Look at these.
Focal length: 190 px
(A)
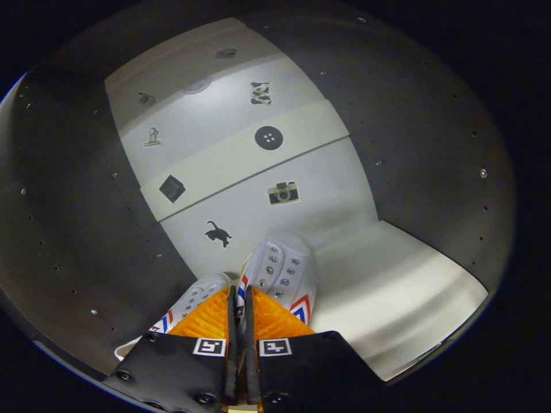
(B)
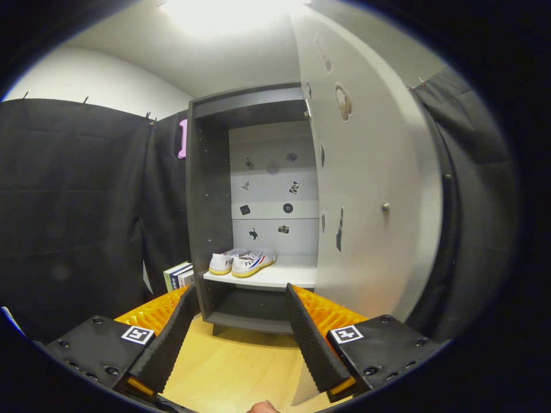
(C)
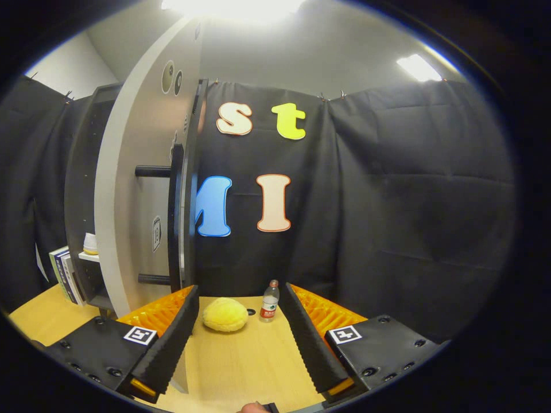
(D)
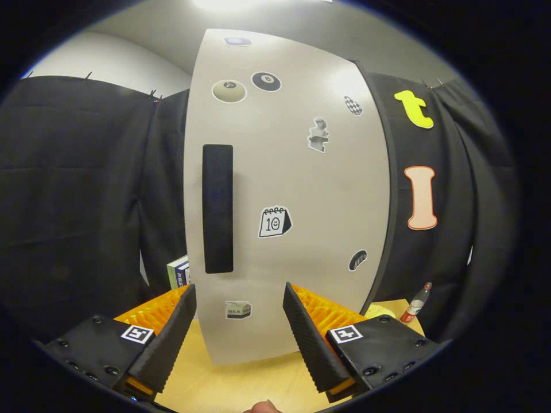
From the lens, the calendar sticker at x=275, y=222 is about twenty-three centimetres away.
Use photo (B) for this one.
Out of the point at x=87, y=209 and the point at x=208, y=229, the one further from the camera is the point at x=87, y=209.
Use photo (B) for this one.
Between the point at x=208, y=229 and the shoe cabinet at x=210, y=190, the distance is fifteen centimetres.
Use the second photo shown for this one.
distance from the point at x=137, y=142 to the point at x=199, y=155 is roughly ninety-eight centimetres
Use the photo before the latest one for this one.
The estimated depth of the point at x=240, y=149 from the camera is eighty-six centimetres.
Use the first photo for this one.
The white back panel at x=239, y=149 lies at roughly twenty-five centimetres from the camera.
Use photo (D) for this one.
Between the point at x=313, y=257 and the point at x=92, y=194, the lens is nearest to the point at x=313, y=257.
